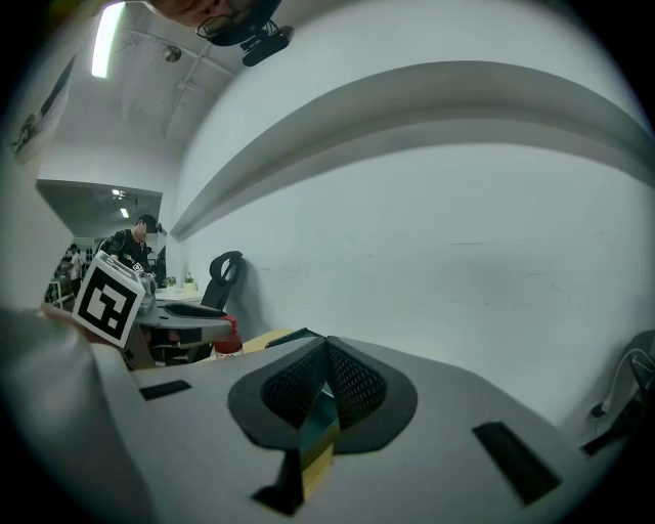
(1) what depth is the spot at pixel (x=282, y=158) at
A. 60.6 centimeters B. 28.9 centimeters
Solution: A
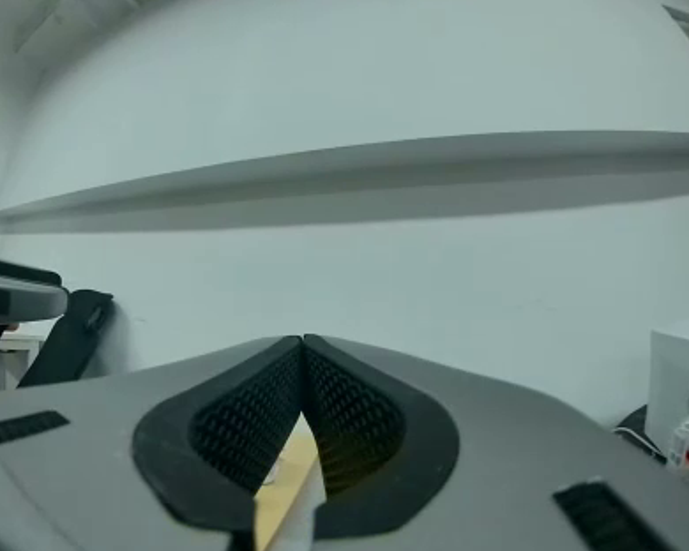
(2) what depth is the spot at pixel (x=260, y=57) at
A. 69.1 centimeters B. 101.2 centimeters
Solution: A
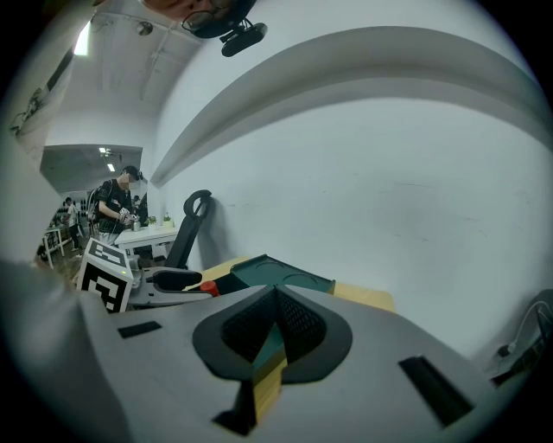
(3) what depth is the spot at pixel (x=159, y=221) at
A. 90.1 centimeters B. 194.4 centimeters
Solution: B
